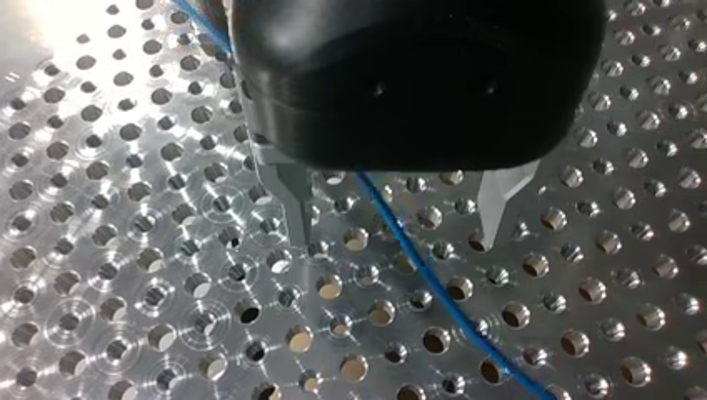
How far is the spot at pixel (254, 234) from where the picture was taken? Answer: Somewhere near 18.5cm.
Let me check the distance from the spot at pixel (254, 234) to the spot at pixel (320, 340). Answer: It comes to 4.6cm.
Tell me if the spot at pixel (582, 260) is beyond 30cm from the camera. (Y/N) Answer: N
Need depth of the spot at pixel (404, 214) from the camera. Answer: It's roughly 18.7cm from the lens.
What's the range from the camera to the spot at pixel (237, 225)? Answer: Approximately 18.6cm.
